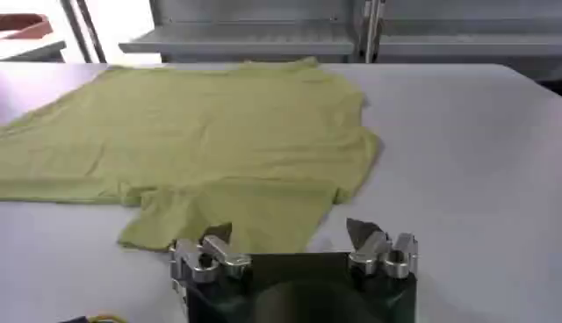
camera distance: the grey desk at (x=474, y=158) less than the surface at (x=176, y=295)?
no
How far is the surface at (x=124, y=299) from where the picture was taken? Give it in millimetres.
205
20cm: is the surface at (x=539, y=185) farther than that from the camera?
yes
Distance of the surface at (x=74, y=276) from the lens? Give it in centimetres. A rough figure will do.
22
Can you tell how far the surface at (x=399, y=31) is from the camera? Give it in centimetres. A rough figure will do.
113
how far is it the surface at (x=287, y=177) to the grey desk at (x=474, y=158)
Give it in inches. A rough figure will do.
9
